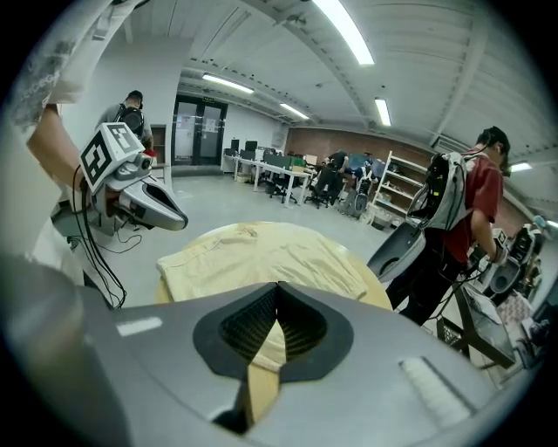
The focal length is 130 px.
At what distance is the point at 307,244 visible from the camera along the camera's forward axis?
44.0 cm

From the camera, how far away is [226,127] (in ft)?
14.325

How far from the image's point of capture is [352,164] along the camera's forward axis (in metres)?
3.904

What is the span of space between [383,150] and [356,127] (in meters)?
1.288

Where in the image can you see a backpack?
[448, 192]

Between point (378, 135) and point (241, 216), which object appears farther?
point (378, 135)

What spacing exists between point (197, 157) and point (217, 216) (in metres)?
3.842

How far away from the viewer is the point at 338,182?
325.0cm

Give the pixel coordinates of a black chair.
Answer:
(326, 187)

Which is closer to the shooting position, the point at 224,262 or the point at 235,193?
the point at 224,262

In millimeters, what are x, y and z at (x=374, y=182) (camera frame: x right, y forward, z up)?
(2288, 2689, 884)

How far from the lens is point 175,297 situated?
7.69 inches

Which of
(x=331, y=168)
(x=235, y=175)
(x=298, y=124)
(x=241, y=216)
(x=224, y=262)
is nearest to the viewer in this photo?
(x=224, y=262)

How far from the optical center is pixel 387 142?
3139 mm

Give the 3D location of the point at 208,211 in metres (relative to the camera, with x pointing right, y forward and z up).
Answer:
(-1.223, 2.138, 0.126)

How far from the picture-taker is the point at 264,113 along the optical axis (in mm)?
4487

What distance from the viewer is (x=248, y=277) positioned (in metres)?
0.291

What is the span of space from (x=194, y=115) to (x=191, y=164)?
5.997 ft

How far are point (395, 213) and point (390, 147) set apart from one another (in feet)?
6.815
